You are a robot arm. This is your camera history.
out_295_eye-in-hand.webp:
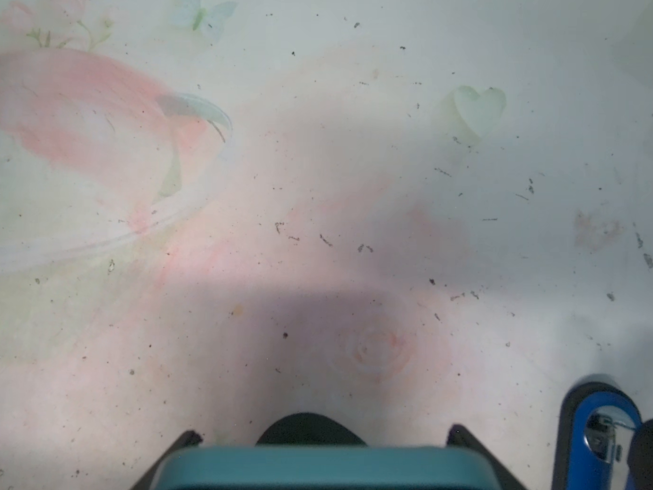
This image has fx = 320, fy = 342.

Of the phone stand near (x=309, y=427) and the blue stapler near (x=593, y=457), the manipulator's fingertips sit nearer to the phone stand.
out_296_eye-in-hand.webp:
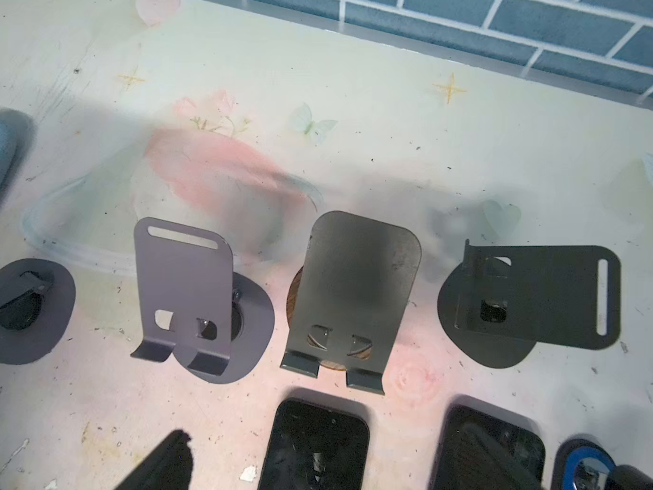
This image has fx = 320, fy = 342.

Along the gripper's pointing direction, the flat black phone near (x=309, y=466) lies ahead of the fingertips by 84 mm.
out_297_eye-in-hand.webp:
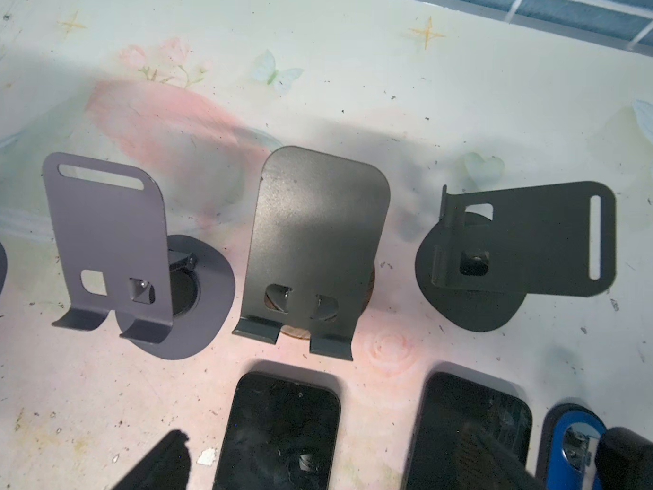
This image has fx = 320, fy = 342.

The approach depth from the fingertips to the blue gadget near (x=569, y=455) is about 69 mm.
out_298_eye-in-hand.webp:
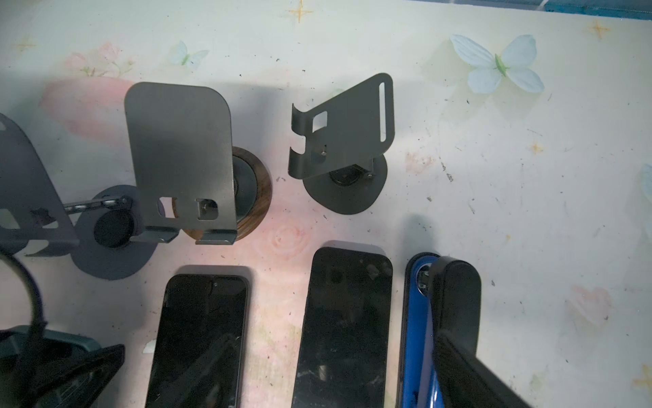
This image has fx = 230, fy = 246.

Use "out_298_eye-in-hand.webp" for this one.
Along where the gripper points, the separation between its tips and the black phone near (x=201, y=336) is 67 mm.
